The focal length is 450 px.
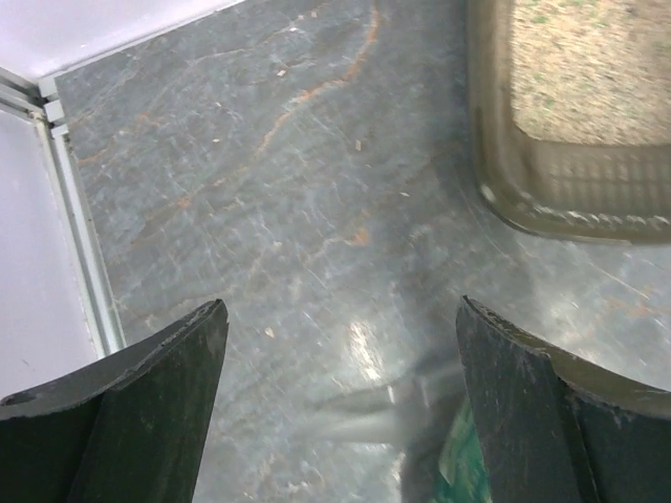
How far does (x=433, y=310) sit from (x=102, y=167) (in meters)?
0.37

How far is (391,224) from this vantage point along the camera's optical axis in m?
0.43

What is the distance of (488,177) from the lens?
34.7cm

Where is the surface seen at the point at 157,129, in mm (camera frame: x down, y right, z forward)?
(-126, -183, 469)

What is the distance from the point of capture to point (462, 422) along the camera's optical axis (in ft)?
1.13

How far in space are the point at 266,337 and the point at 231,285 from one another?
0.206 ft

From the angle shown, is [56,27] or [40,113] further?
[40,113]

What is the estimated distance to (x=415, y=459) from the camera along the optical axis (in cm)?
41.6

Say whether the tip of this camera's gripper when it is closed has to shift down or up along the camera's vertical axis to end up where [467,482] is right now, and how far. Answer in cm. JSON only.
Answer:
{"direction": "down", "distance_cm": 13.6}

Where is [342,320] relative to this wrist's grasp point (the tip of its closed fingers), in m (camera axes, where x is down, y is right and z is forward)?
(0.046, 0.005, 0.283)

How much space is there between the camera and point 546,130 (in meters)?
0.41

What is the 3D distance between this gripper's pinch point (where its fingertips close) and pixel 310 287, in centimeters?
29.1

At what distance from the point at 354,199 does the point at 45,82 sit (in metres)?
0.37

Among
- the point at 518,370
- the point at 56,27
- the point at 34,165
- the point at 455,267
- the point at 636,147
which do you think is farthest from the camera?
the point at 34,165

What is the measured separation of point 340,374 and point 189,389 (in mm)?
331

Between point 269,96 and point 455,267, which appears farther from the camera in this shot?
point 269,96

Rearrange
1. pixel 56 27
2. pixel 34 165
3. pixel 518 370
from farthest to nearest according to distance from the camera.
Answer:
pixel 34 165 > pixel 56 27 > pixel 518 370

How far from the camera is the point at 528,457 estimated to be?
90mm

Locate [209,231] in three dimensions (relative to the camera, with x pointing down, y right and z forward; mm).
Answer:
(-20, -126, 456)

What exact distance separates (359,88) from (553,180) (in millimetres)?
203

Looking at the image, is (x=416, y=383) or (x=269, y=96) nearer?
(x=416, y=383)

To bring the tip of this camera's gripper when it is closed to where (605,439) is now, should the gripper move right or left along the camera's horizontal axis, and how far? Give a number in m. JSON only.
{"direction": "right", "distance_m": 0.037}

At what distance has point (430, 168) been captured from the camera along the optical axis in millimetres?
425

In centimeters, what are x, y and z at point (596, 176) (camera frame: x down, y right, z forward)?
(-5.7, 19.7, 33.5)

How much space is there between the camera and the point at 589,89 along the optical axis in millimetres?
402

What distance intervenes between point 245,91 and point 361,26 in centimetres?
13.0

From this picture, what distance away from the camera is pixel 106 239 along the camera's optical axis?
473mm
